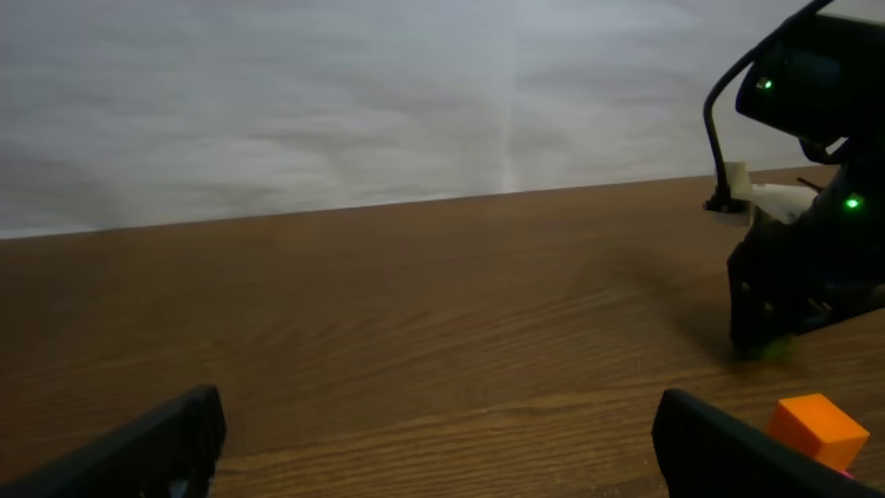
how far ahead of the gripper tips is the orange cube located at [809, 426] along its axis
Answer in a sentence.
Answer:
The gripper's remaining advance to be level with the orange cube located at [809, 426] is 97 mm.
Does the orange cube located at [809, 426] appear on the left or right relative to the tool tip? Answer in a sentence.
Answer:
From the hand's current position, the orange cube located at [809, 426] is to the right.
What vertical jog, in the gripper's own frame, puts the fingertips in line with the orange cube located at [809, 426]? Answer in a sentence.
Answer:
The gripper's vertical error to the orange cube located at [809, 426], expressed in its own frame, is 100 mm down.
